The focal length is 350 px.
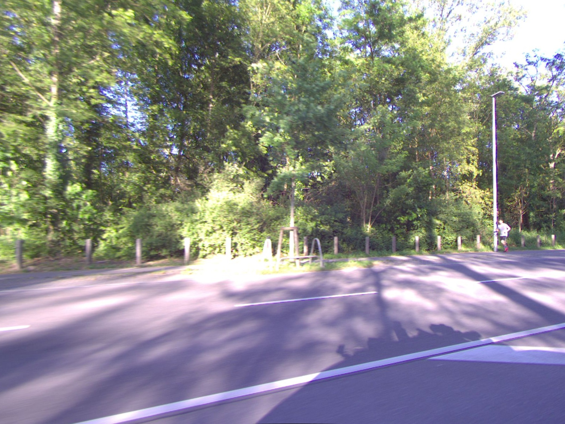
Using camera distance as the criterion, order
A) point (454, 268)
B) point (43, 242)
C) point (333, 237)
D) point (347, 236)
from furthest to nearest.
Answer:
point (347, 236) → point (333, 237) → point (43, 242) → point (454, 268)

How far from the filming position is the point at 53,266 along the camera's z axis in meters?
11.2

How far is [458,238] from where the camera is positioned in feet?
65.2

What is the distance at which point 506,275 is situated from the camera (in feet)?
30.1

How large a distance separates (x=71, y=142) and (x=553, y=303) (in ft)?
56.0

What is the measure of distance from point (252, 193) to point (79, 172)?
8469mm

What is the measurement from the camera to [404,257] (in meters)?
13.7

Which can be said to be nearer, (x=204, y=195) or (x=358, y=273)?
(x=358, y=273)

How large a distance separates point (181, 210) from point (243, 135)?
5.37 meters

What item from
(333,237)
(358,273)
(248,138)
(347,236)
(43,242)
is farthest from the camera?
(248,138)

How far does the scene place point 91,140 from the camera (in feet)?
46.3

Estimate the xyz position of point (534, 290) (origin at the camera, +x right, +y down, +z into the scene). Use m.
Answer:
(5.44, 1.63, 7.26)

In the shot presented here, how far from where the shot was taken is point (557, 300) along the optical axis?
634 centimetres

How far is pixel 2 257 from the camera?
11934mm

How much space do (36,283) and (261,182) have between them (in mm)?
9862

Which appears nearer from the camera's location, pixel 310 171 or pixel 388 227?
pixel 310 171

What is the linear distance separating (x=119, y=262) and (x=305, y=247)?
23.8 ft

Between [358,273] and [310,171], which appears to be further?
[310,171]

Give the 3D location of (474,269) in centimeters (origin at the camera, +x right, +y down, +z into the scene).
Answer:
(594, 169, 1048)

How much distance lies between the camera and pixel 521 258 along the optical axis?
1334cm

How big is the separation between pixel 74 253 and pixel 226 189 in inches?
246

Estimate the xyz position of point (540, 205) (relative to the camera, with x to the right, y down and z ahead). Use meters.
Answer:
(24.69, -0.60, 32.20)

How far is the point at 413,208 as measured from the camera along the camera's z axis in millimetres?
18270
